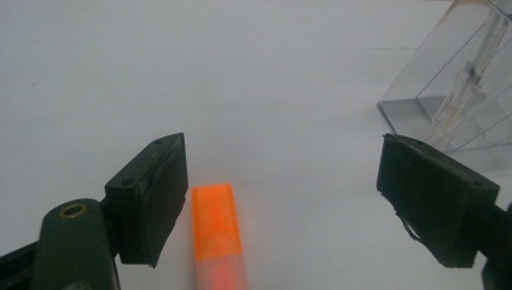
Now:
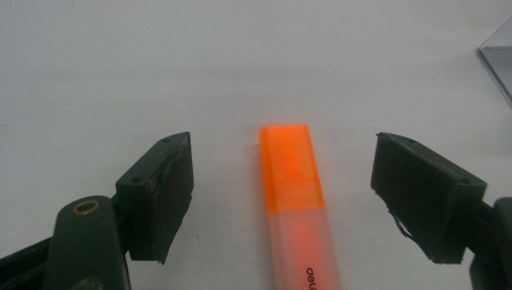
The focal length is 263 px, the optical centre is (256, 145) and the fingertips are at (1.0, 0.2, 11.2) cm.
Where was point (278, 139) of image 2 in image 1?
[205, 197]
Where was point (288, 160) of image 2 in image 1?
[213, 214]
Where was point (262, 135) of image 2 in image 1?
[193, 194]
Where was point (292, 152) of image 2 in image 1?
[216, 208]
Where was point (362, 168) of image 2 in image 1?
[282, 215]
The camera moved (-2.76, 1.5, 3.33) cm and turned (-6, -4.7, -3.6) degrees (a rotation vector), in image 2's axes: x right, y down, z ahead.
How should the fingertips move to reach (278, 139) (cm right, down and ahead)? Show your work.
In image 1: (205, 197)
Lens distortion: small
Corrected for the turn = (205, 197) rotated by (6, 4.7, 3.6) degrees = (225, 166)
Parallax in x = 225 - 278 = -53 px
Pixels from centre = 225 - 256 = -31 px
Depth = (focal length · move right - pixels from centre · move ahead) / parallax = (263 · (-2.76) - (-31) · 3.33) / (-53) = (-725.88 - (-103.23)) / (-53) = -622.65 / (-53) = 11.7 cm
Right of the camera = (x - centre x) · depth / focal length = (278 - 256) · 11.7 / 263 = 1.0 cm
Down from the camera = (y - centre y) · depth / focal length = (139 - 145) · 11.7 / 263 = -0.3 cm
Offset = (right, down, depth) - fingertips = (1.0, -0.3, 11.7) - (1.0, 0.2, 11.2) = (0.0, -0.5, 0.5) cm
Is that point where the fingertips would close? maybe
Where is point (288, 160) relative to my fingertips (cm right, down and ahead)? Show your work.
In image 1: (213, 214)
Lens distortion: small
Corrected for the turn = (213, 214) rotated by (6, 4.7, 3.6) degrees = (232, 183)
Parallax in x = 232 - 288 = -56 px
Pixels from centre = 232 - 256 = -24 px
Depth = (focal length · move right - pixels from centre · move ahead) / parallax = (263 · (-2.76) - (-24) · 3.33) / (-56) = (-725.88 - (-79.92)) / (-56) = -645.96 / (-56) = 11.5 cm
Right of the camera = (x - centre x) · depth / focal length = (288 - 256) · 11.5 / 263 = 1.4 cm
Down from the camera = (y - centre y) · depth / focal length = (160 - 145) · 11.5 / 263 = 0.7 cm
Offset = (right, down, depth) - fingertips = (1.4, 0.7, 11.5) - (1.0, 0.2, 11.2) = (0.4, 0.5, 0.3) cm
Is that point where the fingertips would close? yes
